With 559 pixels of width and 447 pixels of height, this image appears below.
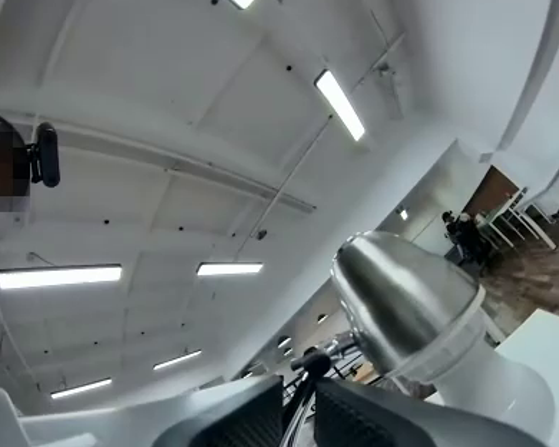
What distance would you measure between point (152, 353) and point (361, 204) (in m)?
6.190

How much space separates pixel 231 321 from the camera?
546.2 cm

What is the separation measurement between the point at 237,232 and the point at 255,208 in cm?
56.9

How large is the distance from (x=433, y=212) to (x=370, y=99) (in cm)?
276.8

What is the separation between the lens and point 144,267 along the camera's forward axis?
3079 millimetres

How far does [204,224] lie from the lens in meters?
3.328

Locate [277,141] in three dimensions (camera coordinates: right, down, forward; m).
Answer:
(-0.038, -1.121, 2.947)

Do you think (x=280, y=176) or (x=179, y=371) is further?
(x=179, y=371)

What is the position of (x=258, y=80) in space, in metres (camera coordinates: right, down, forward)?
(-0.241, -1.552, 2.235)

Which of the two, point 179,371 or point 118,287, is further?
point 179,371

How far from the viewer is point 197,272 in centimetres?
266.7

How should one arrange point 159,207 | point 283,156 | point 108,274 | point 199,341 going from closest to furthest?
point 108,274 < point 159,207 < point 283,156 < point 199,341

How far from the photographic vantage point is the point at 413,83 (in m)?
2.963

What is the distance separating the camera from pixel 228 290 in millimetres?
5007

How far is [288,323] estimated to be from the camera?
457.2cm

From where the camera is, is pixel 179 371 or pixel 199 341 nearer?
pixel 179 371

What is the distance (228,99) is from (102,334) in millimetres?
4557

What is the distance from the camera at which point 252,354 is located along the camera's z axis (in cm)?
492.8

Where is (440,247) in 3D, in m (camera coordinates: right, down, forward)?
(3.509, 0.376, 3.971)

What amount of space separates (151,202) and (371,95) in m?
3.466

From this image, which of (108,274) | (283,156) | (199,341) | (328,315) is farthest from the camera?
(199,341)

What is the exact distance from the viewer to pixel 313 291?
4172 millimetres

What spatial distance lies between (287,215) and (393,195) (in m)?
2.003
